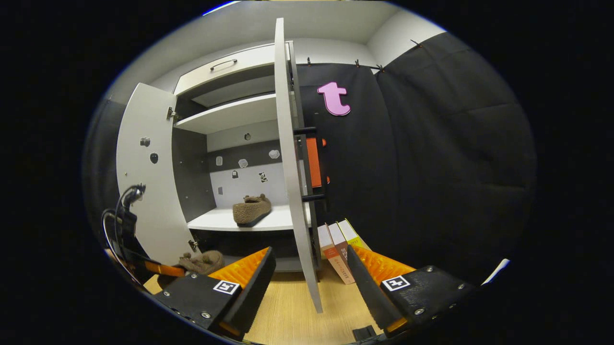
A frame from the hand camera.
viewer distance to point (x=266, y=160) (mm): 737
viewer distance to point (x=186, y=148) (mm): 530
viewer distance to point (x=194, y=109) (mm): 556
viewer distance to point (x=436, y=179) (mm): 669
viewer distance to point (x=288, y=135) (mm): 166
